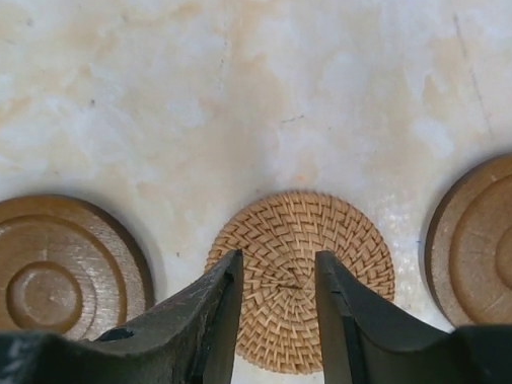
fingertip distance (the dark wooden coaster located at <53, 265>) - 13cm
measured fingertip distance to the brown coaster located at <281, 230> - 6cm
